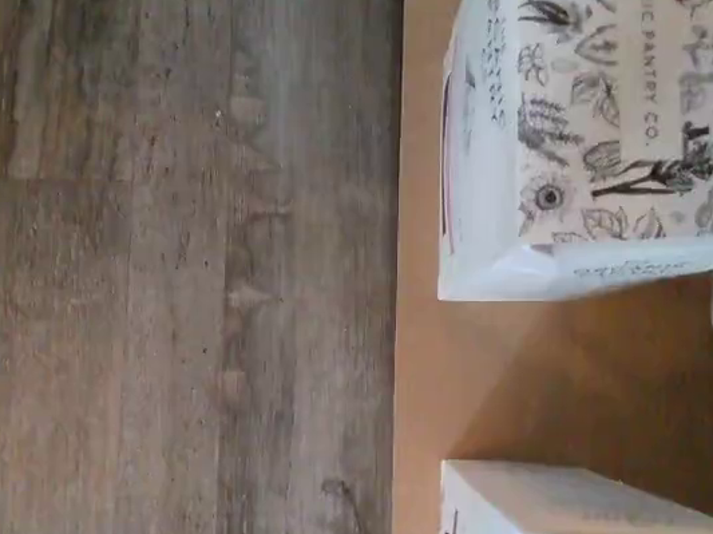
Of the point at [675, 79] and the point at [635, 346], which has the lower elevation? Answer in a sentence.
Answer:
The point at [635, 346] is lower.
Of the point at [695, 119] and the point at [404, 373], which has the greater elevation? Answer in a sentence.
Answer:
The point at [695, 119] is higher.
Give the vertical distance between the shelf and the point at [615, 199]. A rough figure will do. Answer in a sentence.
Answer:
It's 187 mm up.
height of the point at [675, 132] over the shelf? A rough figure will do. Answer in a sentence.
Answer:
Its height is 188 mm.
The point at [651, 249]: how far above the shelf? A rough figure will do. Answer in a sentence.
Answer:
Its height is 183 mm.
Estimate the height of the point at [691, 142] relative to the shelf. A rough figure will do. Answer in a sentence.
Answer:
Its height is 188 mm.
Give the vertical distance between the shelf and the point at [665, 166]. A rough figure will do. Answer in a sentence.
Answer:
It's 188 mm up.
